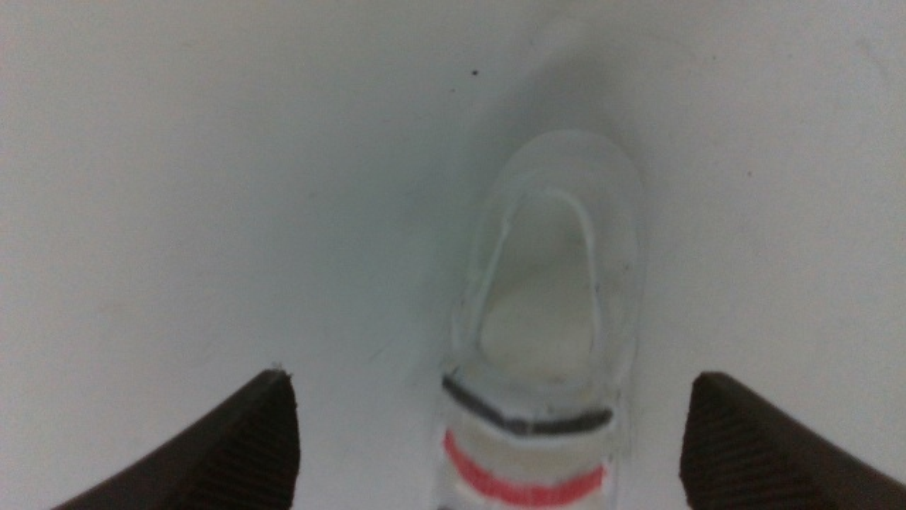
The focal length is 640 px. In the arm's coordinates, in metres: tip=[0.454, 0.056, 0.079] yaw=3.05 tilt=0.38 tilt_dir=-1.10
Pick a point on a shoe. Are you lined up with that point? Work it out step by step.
Shoe: at (545, 326)
Where the gripper would land: (520, 364)
Offset right in the image ≈ 0.007 m
Offset up in the image ≈ 0.011 m
Image right, in the arm's axes = (cos(yaw), sin(yaw)) = (cos(3.05), sin(3.05)) = (-0.996, 0.091)
Image up, in the arm's axes = (-sin(yaw), cos(yaw)) = (-0.091, -0.996)
Move = offset right · image right + offset up · image up = 0.007 · (-0.996, 0.091) + 0.011 · (-0.091, -0.996) = (-0.008, -0.010) m
Target = tip + move = (0.454, 0.056) + (-0.008, -0.010) = (0.446, 0.046) m
Length of the move = √((-0.008)² + (-0.010)²) = 0.013 m
Lined up (within 0.02 m)? 0.013 < 0.02, so yes
